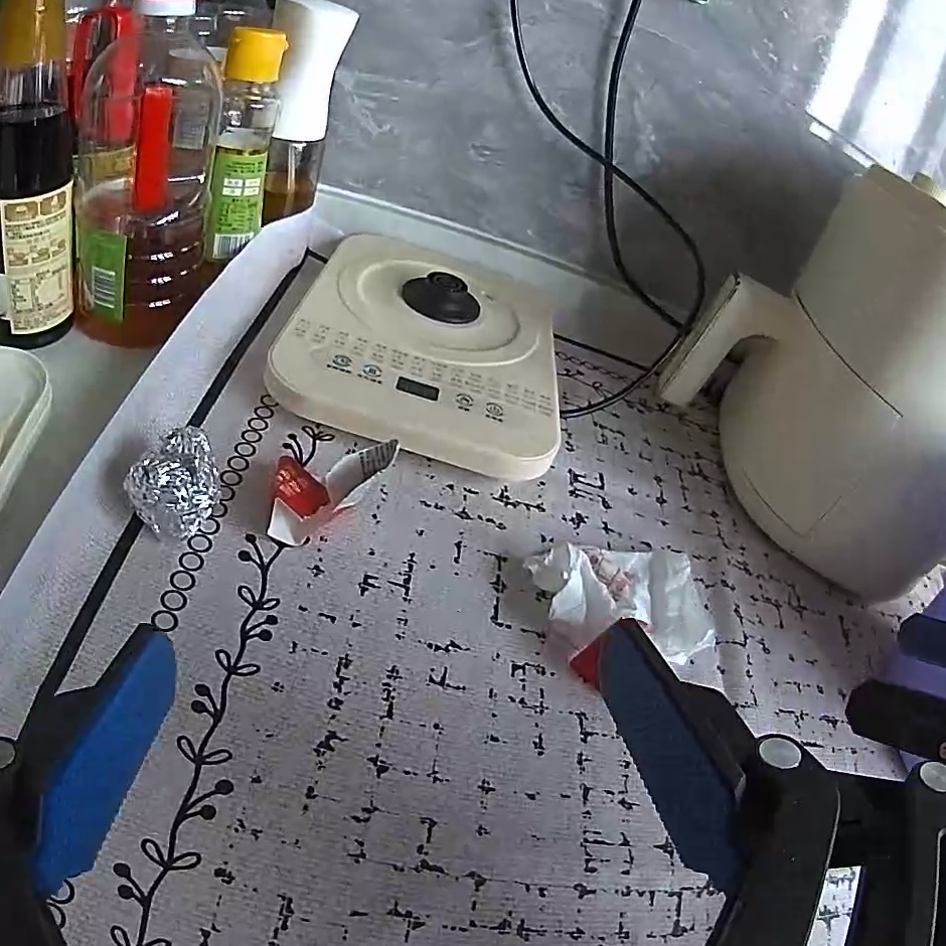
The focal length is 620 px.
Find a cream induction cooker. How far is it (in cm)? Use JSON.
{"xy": [425, 353], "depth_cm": 36.7}
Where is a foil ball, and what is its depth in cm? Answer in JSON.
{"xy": [174, 486], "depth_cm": 24.1}
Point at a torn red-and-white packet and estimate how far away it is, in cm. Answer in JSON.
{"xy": [307, 491], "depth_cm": 27.3}
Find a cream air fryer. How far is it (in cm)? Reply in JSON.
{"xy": [901, 384], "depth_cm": 25.9}
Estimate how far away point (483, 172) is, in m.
0.441
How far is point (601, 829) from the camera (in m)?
0.209
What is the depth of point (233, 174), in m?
0.352
